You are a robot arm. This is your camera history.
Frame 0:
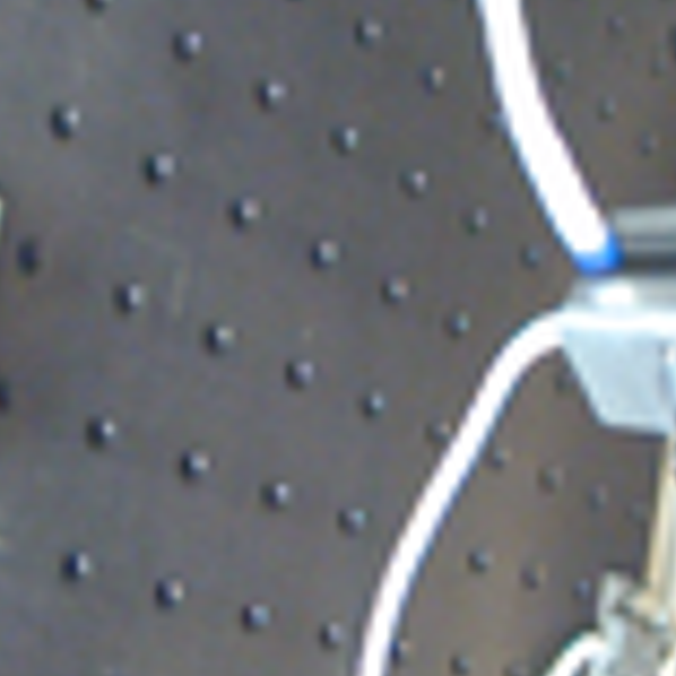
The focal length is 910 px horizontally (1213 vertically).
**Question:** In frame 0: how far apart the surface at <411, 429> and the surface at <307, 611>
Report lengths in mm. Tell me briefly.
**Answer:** 50 millimetres or so.

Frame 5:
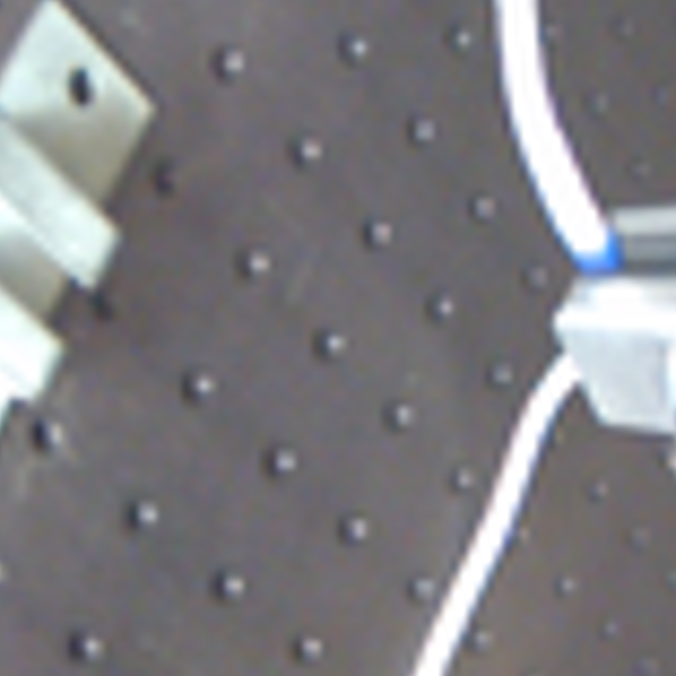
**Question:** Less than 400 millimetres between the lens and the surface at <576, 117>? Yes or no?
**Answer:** yes

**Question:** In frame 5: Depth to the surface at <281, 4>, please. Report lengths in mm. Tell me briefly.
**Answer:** 212 millimetres, roughly.

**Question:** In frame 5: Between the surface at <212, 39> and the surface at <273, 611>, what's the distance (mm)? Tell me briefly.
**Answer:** They're about 101 millimetres apart.

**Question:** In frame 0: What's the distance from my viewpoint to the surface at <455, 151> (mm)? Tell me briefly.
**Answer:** Close to 270 millimetres.

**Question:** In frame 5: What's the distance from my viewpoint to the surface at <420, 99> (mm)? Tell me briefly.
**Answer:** 235 millimetres, roughly.

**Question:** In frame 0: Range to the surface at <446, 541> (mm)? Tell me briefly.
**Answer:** 270 millimetres from the camera.

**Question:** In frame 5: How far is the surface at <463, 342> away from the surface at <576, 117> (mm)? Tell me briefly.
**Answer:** It's about 68 millimetres.

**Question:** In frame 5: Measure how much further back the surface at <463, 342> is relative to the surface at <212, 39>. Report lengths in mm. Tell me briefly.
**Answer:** 40 millimetres, approximately.

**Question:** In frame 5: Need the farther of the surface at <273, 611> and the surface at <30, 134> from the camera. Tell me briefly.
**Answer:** Looks like the surface at <273, 611>.

